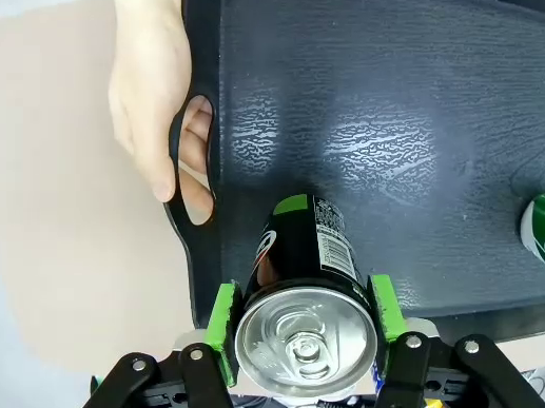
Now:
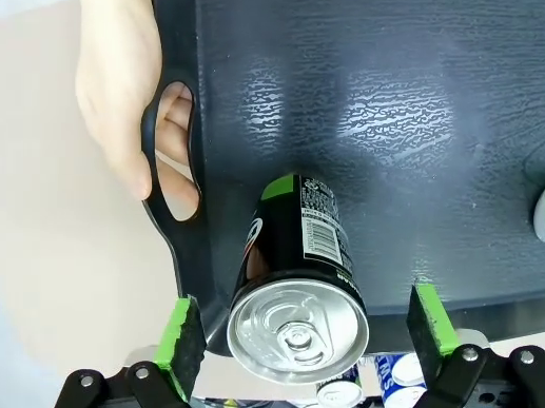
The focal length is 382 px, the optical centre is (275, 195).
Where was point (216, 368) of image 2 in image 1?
hidden
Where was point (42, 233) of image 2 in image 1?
[53, 232]
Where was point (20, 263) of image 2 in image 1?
[28, 260]
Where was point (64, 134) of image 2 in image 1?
[81, 137]
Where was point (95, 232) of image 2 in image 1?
[105, 233]
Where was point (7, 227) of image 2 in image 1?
[18, 224]
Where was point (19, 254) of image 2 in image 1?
[27, 251]
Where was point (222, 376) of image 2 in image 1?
hidden
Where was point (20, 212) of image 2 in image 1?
[32, 210]
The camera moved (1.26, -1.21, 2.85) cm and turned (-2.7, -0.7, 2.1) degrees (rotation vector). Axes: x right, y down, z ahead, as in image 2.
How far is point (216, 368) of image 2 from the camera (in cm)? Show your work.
Same point in image 1: hidden, so can't triangulate
Depth by eye ≈ 53.8 cm
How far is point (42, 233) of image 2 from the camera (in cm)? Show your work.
Same point in image 1: (53, 232)
Lens distortion: too large to triangulate
Depth by eye ≈ 47.0 cm
